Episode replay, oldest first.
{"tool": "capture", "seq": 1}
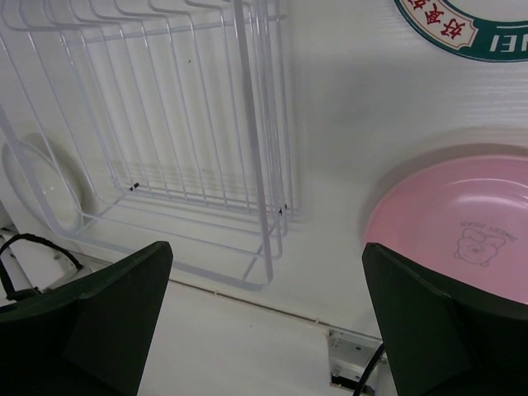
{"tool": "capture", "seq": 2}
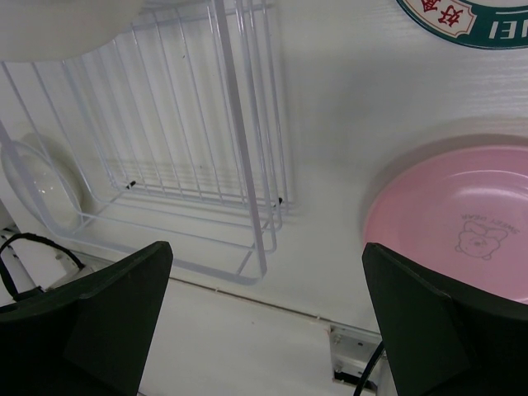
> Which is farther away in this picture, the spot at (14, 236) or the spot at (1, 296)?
the spot at (1, 296)
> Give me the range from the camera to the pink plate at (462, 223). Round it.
28 cm
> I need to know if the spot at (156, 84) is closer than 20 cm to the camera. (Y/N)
N
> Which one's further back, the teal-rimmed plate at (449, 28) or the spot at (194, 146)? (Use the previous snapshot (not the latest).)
the spot at (194, 146)
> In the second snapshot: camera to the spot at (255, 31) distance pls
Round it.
28 cm
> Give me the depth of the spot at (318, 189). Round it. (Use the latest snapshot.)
34 cm
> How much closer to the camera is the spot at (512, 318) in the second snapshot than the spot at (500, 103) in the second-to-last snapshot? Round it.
17 cm
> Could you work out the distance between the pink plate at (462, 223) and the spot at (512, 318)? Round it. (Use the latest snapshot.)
26 cm
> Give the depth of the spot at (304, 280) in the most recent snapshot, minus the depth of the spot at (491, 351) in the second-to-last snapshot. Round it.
35 cm
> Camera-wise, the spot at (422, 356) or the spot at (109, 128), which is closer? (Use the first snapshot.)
the spot at (422, 356)
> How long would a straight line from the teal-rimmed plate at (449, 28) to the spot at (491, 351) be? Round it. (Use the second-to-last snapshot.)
23 cm
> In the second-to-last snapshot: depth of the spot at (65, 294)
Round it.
9 cm
